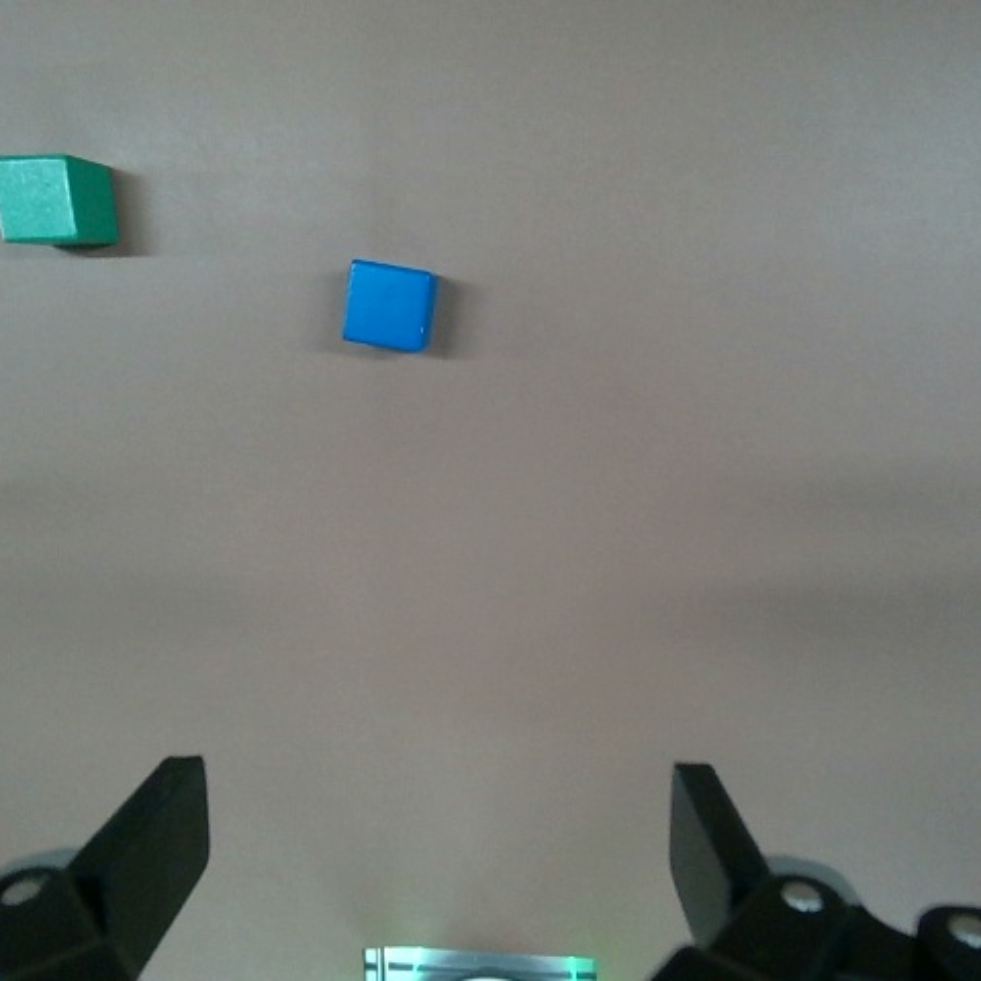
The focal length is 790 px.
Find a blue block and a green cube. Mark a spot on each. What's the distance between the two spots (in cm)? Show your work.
Blue block: at (393, 297), depth ≈ 47.8 cm
Green cube: at (56, 195), depth ≈ 47.0 cm
Difference across the image ≈ 21.1 cm
Depth difference = 47.8 - 47.0 = 0.8 cm
Straight-line distance = √(difference across the image² + depth difference²) = √(21.1² + 0.8²) = 21.1 cm
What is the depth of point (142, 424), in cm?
55.7
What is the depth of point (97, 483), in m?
0.569
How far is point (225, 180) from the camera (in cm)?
51.4
